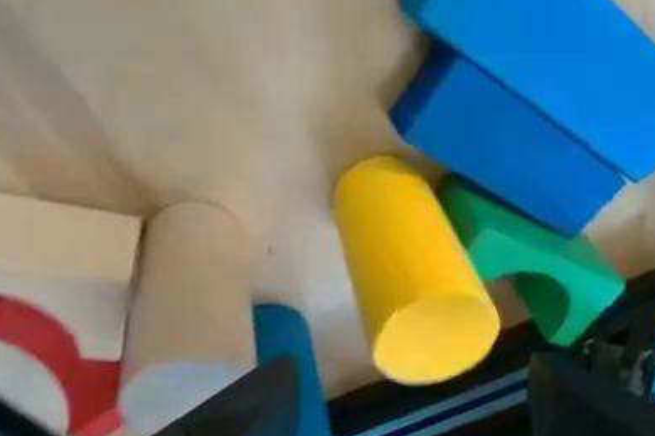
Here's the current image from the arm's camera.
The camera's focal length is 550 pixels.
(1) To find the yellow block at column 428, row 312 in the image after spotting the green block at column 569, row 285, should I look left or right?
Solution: Left.
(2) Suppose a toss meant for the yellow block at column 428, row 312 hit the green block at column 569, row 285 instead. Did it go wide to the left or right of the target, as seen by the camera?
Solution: Right.
